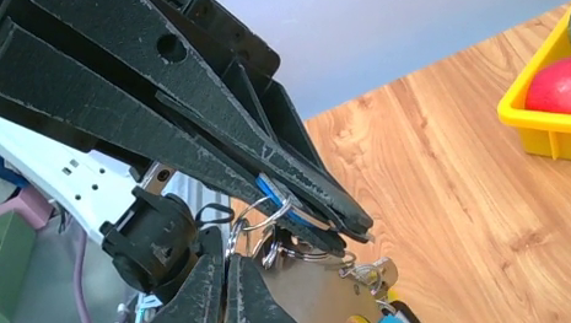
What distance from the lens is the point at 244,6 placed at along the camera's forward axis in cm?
70.3

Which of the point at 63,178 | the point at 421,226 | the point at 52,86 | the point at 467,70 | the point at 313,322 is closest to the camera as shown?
the point at 52,86

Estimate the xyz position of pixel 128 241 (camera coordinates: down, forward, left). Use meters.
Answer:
(0.073, 0.469, 0.145)

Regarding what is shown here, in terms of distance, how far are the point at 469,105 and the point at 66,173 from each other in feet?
1.482

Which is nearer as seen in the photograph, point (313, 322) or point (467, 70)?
point (313, 322)

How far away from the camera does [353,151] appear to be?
0.664 m

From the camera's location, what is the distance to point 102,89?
158 mm

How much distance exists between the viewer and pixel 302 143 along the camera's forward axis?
7.65 inches

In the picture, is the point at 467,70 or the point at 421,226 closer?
the point at 421,226

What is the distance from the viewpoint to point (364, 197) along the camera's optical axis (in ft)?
1.961

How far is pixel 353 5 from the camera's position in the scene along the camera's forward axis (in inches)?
28.38

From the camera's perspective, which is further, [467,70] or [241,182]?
[467,70]

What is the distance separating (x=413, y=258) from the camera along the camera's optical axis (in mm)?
511

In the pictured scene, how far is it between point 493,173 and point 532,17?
316mm

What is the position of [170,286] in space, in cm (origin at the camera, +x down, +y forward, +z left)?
(12.7, 51.7, 11.7)

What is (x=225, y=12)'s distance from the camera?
195mm

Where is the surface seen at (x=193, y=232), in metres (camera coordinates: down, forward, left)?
(0.071, 0.511, 0.092)

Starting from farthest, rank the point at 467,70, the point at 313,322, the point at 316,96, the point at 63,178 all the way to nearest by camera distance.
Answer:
the point at 316,96 > the point at 467,70 > the point at 63,178 > the point at 313,322

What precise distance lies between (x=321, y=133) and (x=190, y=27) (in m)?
0.544

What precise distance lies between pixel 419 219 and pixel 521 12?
0.372m

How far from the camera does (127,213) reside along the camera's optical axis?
48.2 cm

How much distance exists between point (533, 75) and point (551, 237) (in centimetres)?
16.0

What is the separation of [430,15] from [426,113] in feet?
0.521
